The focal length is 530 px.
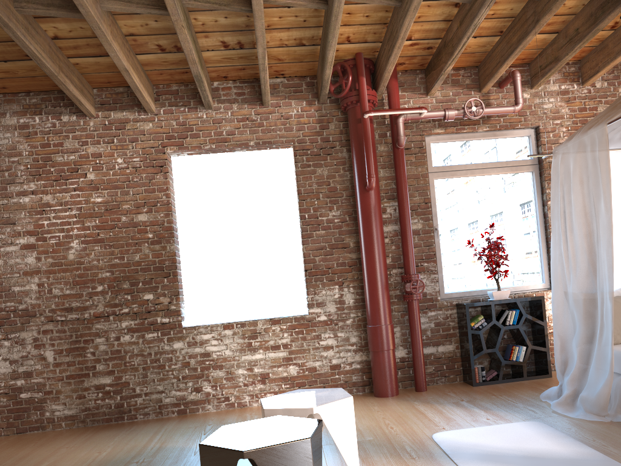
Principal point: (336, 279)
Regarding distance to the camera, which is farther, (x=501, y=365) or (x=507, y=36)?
(x=501, y=365)

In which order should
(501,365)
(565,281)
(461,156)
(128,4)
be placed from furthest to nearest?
(461,156), (501,365), (565,281), (128,4)

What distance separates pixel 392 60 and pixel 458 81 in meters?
1.26

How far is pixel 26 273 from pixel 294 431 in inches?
160

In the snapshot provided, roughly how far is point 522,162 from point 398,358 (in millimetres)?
2553

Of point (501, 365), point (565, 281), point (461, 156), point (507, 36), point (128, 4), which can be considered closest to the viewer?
point (128, 4)

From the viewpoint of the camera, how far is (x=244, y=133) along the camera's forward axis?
555 cm

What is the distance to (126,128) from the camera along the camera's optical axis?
17.8 feet

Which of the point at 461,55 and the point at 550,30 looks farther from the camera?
the point at 461,55

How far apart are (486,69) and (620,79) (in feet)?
5.42

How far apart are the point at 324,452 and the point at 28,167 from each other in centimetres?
410

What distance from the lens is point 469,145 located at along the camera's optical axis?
5.88m

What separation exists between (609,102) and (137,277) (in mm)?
5434

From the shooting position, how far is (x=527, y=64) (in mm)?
5869

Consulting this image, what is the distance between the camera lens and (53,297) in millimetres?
5324

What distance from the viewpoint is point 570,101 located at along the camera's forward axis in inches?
233

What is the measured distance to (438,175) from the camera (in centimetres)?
582

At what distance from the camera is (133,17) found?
4.25 metres

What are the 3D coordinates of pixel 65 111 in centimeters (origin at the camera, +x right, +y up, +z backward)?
(-274, 169, -538)

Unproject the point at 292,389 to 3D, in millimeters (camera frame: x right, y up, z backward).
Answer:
(-463, -1139, -5545)

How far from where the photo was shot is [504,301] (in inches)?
216

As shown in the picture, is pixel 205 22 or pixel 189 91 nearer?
pixel 205 22

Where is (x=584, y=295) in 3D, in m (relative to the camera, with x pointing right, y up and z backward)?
(1.92, -0.12, -4.16)
